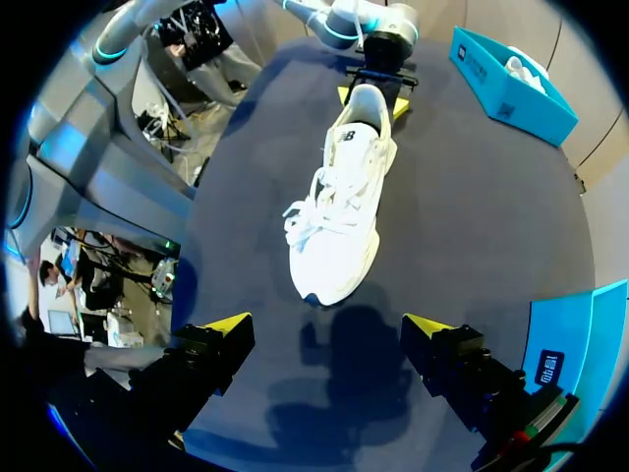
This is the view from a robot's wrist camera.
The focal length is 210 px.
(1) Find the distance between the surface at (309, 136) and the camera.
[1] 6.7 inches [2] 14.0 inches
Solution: [2] 14.0 inches
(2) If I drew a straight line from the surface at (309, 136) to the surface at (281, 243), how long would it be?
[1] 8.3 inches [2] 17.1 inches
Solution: [1] 8.3 inches
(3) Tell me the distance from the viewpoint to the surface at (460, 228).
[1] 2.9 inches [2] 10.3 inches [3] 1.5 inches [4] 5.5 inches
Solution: [2] 10.3 inches
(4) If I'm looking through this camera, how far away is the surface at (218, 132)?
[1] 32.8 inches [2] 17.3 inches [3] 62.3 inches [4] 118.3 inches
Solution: [3] 62.3 inches
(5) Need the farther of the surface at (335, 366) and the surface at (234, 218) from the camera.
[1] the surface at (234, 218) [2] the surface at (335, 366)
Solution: [1] the surface at (234, 218)
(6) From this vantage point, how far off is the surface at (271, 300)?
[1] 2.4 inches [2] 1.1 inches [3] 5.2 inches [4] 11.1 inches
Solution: [4] 11.1 inches
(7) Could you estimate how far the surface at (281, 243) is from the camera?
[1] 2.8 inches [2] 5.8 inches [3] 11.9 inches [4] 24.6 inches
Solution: [3] 11.9 inches
